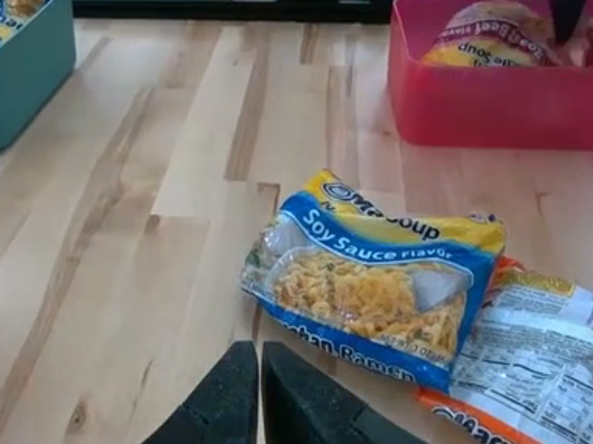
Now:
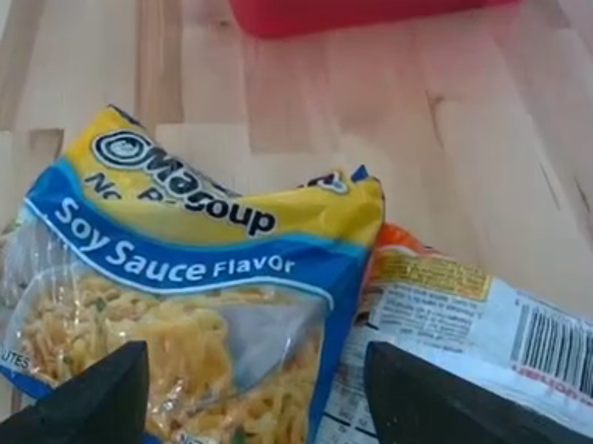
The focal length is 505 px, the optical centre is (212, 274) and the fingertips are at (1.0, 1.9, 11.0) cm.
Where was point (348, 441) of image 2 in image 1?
[477, 365]
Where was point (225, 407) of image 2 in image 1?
[410, 320]
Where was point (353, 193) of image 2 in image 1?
[488, 224]
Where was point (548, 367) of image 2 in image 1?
out of view
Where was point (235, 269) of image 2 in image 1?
[415, 254]
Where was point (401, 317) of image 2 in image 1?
[513, 303]
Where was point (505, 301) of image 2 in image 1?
[584, 298]
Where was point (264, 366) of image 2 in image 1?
[434, 301]
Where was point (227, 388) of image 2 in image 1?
[411, 311]
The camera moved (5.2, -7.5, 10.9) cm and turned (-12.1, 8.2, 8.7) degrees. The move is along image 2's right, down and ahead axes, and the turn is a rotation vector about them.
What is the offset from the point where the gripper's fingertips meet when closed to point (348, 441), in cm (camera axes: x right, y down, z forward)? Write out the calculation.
In image 1: (477, 365)
Lens distortion: small
Corrected for the turn = (477, 365) rotated by (12.1, -8.2, -8.7) degrees = (391, 222)
Shift in y = 222 − 441 = -219 px
Pixels from centre = 222 − 274 = -52 px
Depth = (focal length × move down − pixels from centre × move ahead) ÷ shift = (505 × (-7.5) − (-52) × 10.9) ÷ (-219) = (-3787.5 − (-566.8)) ÷ (-219) = -3220.7 ÷ (-219) = 14.7 cm
Right of the camera = (x − centre x) × depth ÷ focal length = (348 − 212) × 14.7 ÷ 505 = 4.0 cm
Down from the camera = (y − centre y) × depth ÷ focal length = (441 − 274) × 14.7 ÷ 505 = 4.9 cm
From the fingertips = (right, down, depth) − fingertips = (4.0, 4.9, 14.7) − (1.0, 1.9, 11.0) = (3.0, 3.0, 3.7) cm
Between the fingers? no
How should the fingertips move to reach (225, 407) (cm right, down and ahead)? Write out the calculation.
In image 1: (410, 320)
Lens distortion: small
Corrected for the turn = (410, 320) rotated by (12.1, -8.2, -8.7) degrees = (328, 189)
Shift in y = 189 − 407 = -218 px
Pixels from centre = 189 − 274 = -85 px
Depth = (focal length × move down − pixels from centre × move ahead) ÷ shift = (505 × (-7.5) − (-85) × 10.9) ÷ (-218) = (-3787.5 − (-926.5)) ÷ (-218) = -2861 ÷ (-218) = 13.1 cm
Right of the camera = (x − centre x) × depth ÷ focal length = (225 − 212) × 13.1 ÷ 505 = 0.3 cm
Down from the camera = (y − centre y) × depth ÷ focal length = (407 − 274) × 13.1 ÷ 505 = 3.5 cm
From the fingertips = (right, down, depth) − fingertips = (0.3, 3.5, 13.1) − (1.0, 1.9, 11.0) = (-0.7, 1.6, 2.1) cm
Between the fingers? no
